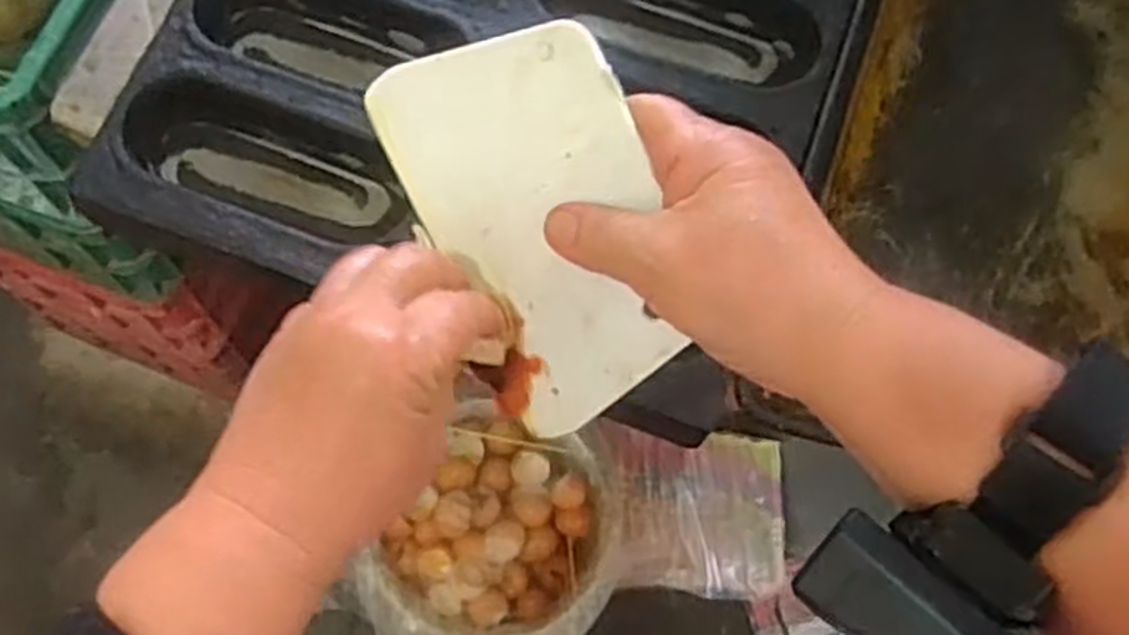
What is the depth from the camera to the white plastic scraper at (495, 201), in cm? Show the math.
Edges: (445, 51), (616, 404)
Physical size parallel to the image plane ≈ 14.4 cm
Apparent size = √((616 - 445)² + (404 - 51)²) = 392 px
Focal length ≈ 970 px
Distance = focal length · physical size / apparent size = 970 · 14.4 / 392 = 35.6 cm
